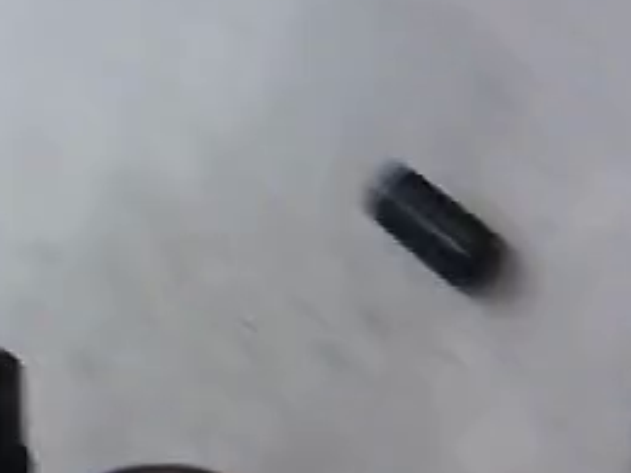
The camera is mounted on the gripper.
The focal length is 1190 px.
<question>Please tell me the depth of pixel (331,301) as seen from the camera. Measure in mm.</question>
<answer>321 mm.</answer>
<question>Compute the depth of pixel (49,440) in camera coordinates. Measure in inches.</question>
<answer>13.6 in.</answer>
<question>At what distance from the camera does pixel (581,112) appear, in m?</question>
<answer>0.309 m.</answer>
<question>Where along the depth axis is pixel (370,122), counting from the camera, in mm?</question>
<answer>334 mm.</answer>
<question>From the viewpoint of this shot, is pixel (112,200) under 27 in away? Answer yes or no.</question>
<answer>Yes.</answer>
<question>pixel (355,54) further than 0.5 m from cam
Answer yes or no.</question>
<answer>No.</answer>
